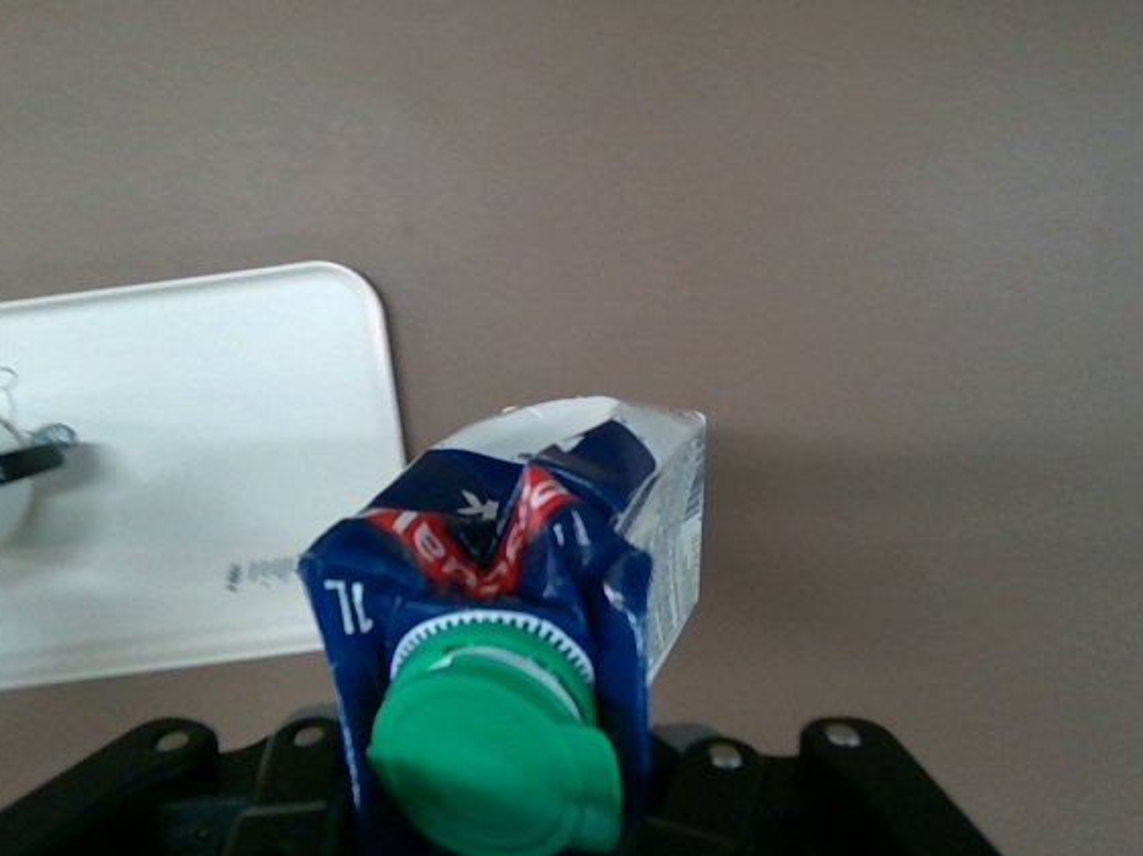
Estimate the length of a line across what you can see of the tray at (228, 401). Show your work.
True size ~ 22.5 cm
Edge pixels: (117, 290), (164, 667)
Apparent size = sqrt((164 - 117)**2 + (667 - 290)**2) = 380 px
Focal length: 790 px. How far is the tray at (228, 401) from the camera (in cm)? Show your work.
Depth = focal length * true size / apparent size = 790 * 22.5 / 380 = 46.8 cm
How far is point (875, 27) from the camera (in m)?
0.43
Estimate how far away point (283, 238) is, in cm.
44.5
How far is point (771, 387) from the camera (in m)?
0.46
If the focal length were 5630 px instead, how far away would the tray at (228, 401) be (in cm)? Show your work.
Depth = focal length * true size / apparent size = 5630 * 22.5 / 380 = 333.4 cm
